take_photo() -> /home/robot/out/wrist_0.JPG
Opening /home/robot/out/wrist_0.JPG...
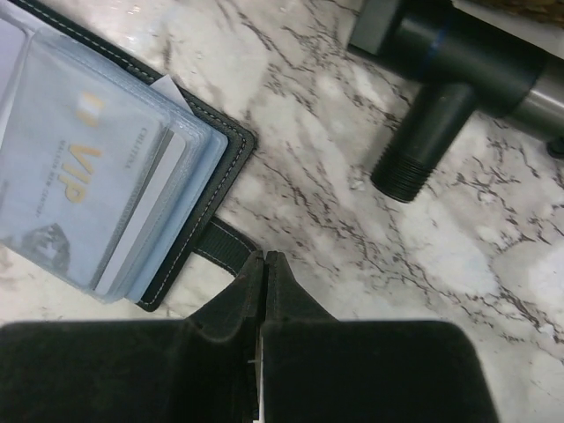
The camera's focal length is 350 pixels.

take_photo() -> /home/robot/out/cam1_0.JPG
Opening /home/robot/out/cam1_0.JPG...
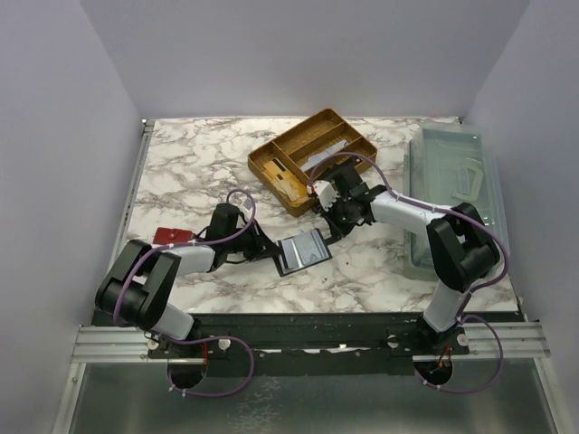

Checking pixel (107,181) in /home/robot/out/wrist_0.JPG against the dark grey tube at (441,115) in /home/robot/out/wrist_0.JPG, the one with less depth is the dark grey tube at (441,115) in /home/robot/out/wrist_0.JPG.
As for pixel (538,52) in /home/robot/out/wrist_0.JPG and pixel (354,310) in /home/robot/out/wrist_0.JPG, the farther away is pixel (354,310) in /home/robot/out/wrist_0.JPG.
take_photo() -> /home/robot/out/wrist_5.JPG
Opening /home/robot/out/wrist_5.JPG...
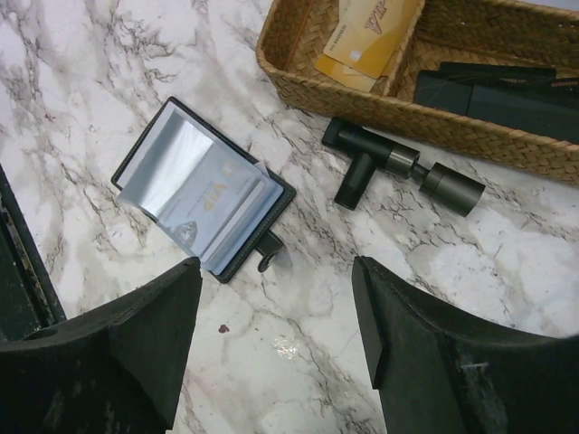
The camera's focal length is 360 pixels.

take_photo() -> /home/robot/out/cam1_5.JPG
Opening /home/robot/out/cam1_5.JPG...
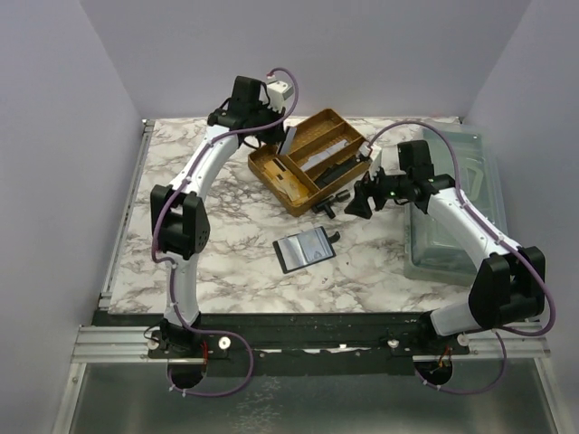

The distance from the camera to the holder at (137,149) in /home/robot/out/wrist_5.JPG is 34 centimeters.
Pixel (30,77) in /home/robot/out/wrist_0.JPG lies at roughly 13 centimeters from the camera.
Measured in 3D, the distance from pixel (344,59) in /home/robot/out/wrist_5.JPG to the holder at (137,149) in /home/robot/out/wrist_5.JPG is 21 centimeters.
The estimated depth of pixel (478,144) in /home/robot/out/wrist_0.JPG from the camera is 14 centimeters.
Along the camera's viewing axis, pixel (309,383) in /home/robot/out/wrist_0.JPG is 3 centimeters out.
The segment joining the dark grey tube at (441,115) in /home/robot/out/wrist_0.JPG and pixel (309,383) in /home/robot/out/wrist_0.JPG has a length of 11 centimeters.
